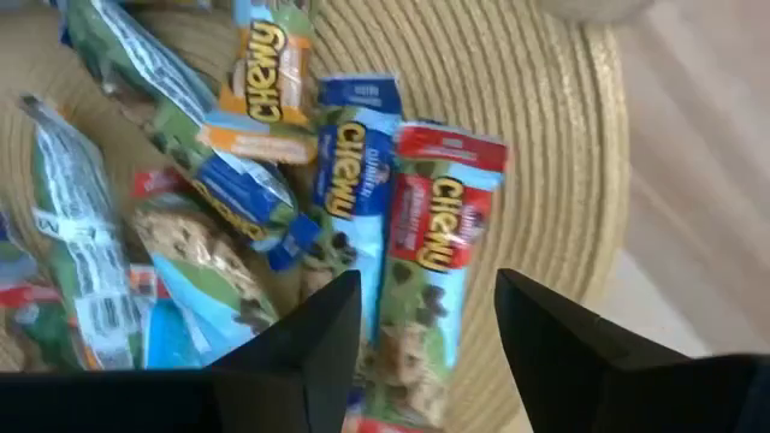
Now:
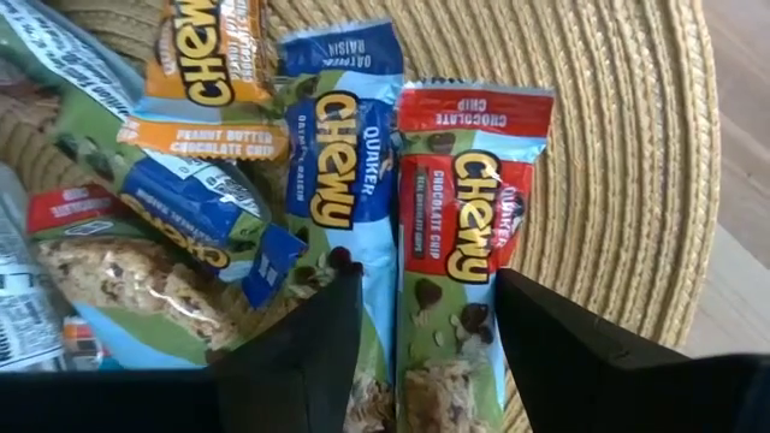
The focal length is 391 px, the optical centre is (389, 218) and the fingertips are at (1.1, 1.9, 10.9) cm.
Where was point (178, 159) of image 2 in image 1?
[237, 158]
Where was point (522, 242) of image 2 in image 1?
[480, 247]
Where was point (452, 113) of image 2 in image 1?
[438, 149]
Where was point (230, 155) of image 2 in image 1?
[272, 158]
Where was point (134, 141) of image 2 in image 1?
[206, 142]
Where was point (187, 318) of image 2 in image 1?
[230, 273]
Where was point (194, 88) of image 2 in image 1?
[254, 108]
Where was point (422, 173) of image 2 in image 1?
[409, 188]
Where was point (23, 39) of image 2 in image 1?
[130, 56]
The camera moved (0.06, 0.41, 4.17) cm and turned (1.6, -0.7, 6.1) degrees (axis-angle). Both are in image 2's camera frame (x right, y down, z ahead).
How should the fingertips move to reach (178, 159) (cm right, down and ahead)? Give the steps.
Match in image 1: (237, 158)
Lens distortion: small
Without the rotation = (237, 158) rotated by (-1.6, 0.7, -6.1) degrees = (238, 185)
Shift in x = 238 − 178 = 60 px
Pixels from centre = 238 − 389 = -151 px
Depth = (focal length × move right − pixels from centre × move ahead) / shift = (391 × 0.06 − (-151) × 4.17) / 60 = (23.46 − (-629.67)) / 60 = 653.13 / 60 = 10.9 cm
Right of the camera = (x − centre x) × depth / focal length = (178 − 389) × 10.9 / 391 = -5.9 cm
Down from the camera = (y − centre y) × depth / focal length = (159 − 218) × 10.9 / 391 = -1.6 cm
Offset = (right, down, depth) − fingertips = (-5.9, -1.6, 10.9) − (1.1, 1.9, 10.9) = (-7.0, -3.5, 0.0) cm
Between the fingers? no
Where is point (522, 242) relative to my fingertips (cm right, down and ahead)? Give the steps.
Match in image 1: (480, 247)
Lens distortion: small
Without the rotation = (480, 247) rotated by (-1.6, 0.7, -6.1) degrees = (488, 248)
Shift in x = 488 − 522 = -34 px
Pixels from centre = 488 − 389 = 99 px
Depth = (focal length × move right − pixels from centre × move ahead) / shift = (391 × 0.06 − 99 × 4.17) / (-34) = (23.46 − 412.83) / (-34) = -389.37 / (-34) = 11.5 cm
Right of the camera = (x − centre x) × depth / focal length = (522 − 389) × 11.5 / 391 = 3.9 cm
Down from the camera = (y − centre y) × depth / focal length = (242 − 218) × 11.5 / 391 = 0.7 cm
Offset = (right, down, depth) − fingertips = (3.9, 0.7, 11.5) − (1.1, 1.9, 10.9) = (2.8, -1.2, 0.6) cm
Between the fingers? maybe
